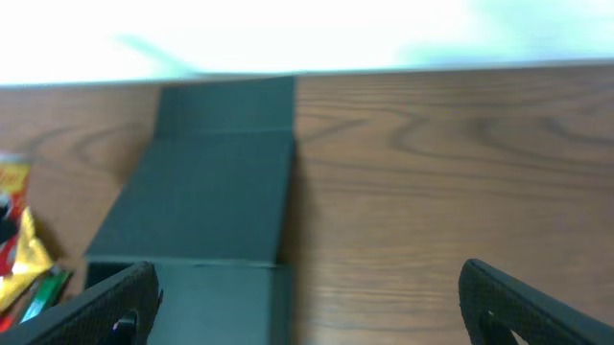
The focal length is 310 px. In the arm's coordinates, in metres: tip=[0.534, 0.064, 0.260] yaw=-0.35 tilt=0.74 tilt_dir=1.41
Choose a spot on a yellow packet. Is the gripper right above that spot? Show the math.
Yellow packet: pixel (33, 260)
Where the gripper would land: (345, 271)
Gap right in the picture ≈ -0.383 m
Gap up in the picture ≈ 0.007 m
Picture right, in the arm's axes = (cos(yaw), sin(yaw)) = (cos(-0.35), sin(-0.35)) = (0.939, -0.343)
Picture up, in the arm's axes = (-sin(yaw), cos(yaw)) = (0.343, 0.939)
Move = gap right × picture right + gap up × picture up = -0.383 × (0.939, -0.343) + 0.007 × (0.343, 0.939) = (-0.357, 0.138) m
Goal = tip + move = (0.534, 0.064) + (-0.357, 0.138) = (0.177, 0.202) m
Distance to move = √((-0.357)² + 0.138²) = 0.383 m
Lined up (within 0.02 m)? 0.383 ≥ 0.02, so no
